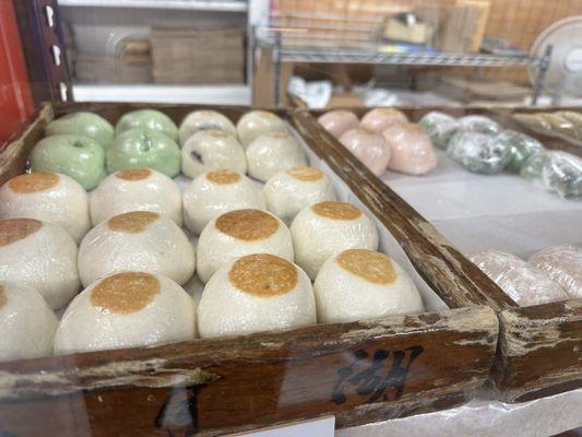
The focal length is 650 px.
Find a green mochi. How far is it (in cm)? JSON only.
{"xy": [70, 158], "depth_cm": 60.4}
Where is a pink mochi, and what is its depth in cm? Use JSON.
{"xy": [368, 149], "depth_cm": 69.7}
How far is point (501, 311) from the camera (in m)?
0.398
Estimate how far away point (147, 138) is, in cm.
64.9
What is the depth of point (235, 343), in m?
0.370
